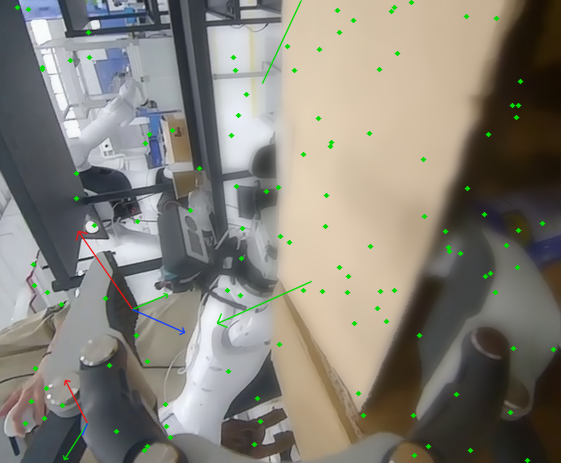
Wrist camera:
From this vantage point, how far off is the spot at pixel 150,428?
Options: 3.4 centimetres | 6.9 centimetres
6.9 centimetres
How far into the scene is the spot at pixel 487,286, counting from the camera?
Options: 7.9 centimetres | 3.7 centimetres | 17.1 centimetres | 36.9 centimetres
7.9 centimetres
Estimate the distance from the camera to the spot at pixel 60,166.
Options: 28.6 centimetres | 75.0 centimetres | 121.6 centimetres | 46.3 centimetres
75.0 centimetres
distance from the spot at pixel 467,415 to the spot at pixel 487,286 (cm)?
3.0 centimetres
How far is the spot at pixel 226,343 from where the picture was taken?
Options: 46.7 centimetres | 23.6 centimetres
46.7 centimetres
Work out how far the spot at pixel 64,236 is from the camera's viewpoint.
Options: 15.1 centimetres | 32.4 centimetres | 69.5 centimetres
69.5 centimetres
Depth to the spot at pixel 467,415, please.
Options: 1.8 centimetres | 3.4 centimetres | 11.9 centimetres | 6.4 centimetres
6.4 centimetres
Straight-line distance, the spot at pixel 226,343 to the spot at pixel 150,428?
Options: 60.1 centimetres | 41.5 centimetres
41.5 centimetres
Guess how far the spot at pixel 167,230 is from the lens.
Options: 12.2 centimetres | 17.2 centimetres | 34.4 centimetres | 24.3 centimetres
34.4 centimetres
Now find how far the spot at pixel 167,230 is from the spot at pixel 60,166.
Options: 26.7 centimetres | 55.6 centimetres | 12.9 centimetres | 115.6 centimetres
55.6 centimetres
